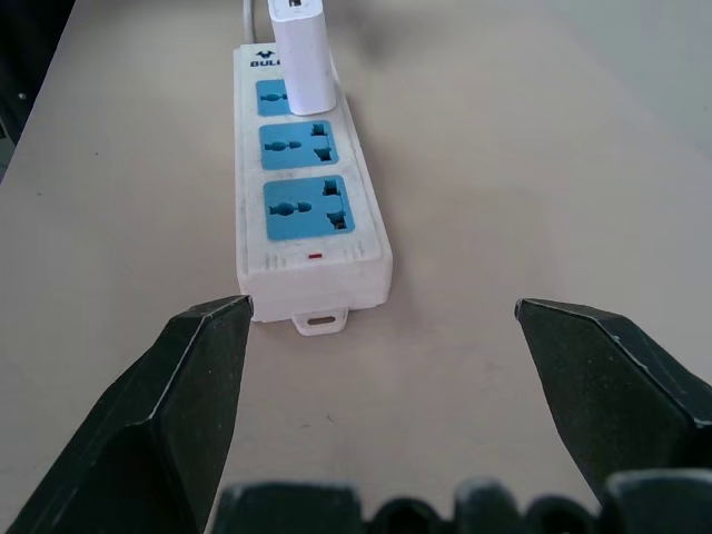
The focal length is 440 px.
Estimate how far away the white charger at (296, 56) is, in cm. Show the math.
Real span ≈ 2.3 cm
Endpoints: (279, 59), (329, 51)
Span in the image = sqrt((329 - 279)^2 + (59 - 51)^2) = 51 px
Depth = focal length * real span / span in the image = 440 * 2.3 / 51 = 19.8 cm
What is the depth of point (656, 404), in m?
0.061
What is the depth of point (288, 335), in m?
0.183
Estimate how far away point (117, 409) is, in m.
0.059
